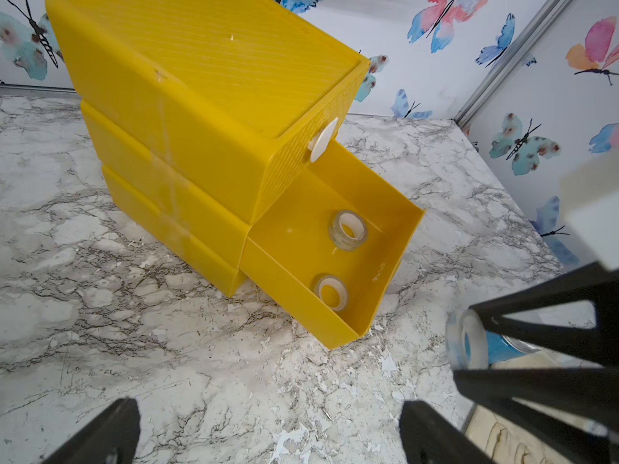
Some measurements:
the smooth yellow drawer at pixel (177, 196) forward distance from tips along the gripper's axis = 0.20 meters
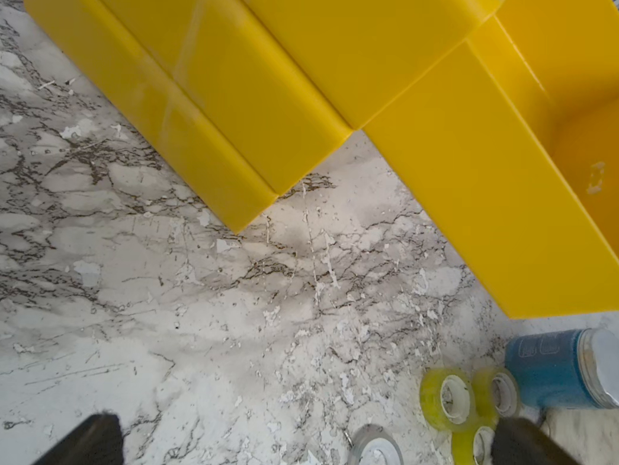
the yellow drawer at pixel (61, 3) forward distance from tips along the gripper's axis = 0.20 meters
